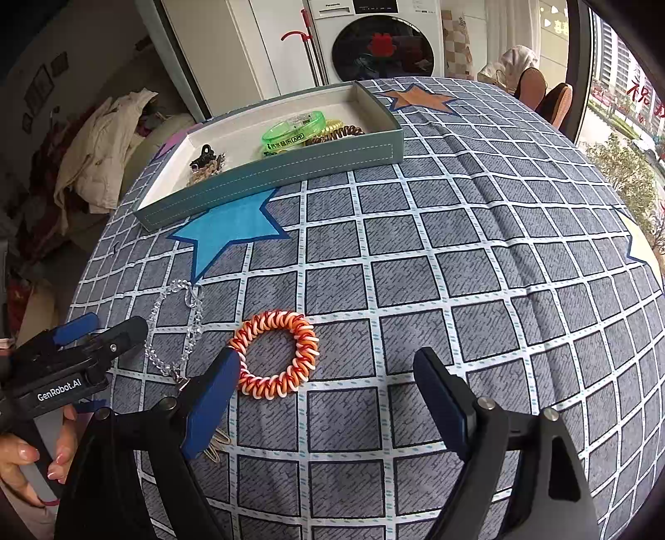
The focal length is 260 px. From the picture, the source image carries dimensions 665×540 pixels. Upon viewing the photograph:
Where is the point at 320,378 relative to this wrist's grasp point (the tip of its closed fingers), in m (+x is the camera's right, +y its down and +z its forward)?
(-0.004, 0.015, 0.003)

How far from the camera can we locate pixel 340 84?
0.300 meters

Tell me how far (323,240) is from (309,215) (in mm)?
30

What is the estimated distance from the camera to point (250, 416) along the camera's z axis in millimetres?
127

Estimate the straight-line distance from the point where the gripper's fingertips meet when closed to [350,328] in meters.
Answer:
0.022

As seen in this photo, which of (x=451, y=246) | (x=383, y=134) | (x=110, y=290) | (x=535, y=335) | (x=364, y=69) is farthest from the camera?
(x=364, y=69)

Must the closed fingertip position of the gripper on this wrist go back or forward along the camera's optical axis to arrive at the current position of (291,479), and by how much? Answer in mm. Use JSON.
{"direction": "back", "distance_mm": 26}

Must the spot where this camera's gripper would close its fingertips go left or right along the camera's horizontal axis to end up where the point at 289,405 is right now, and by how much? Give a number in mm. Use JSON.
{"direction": "left", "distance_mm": 21}

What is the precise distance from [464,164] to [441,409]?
0.221 meters

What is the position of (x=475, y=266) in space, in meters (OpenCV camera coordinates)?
(0.097, -0.011, 0.145)

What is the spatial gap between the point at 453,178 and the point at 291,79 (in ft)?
4.265

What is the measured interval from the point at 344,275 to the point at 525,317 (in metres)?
0.121

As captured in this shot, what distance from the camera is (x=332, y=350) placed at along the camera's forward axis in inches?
5.46

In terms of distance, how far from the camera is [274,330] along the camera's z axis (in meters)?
0.152

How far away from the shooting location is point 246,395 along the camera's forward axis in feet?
0.438

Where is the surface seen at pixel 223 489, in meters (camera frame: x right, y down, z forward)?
(-0.059, 0.119, 0.103)

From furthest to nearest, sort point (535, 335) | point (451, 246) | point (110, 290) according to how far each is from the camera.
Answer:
point (110, 290) → point (451, 246) → point (535, 335)

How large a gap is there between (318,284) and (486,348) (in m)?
0.110

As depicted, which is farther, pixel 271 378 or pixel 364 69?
pixel 364 69

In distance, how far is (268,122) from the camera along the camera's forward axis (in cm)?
33.0

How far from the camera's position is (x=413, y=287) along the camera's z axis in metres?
0.147

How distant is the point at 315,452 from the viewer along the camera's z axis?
4.35 inches

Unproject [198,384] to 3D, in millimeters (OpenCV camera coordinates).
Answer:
(-47, 37, 81)

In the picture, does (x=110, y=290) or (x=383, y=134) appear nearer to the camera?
(x=383, y=134)

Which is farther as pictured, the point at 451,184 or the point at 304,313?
the point at 451,184

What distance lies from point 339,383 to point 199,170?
0.293 m

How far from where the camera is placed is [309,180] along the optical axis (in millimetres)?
225
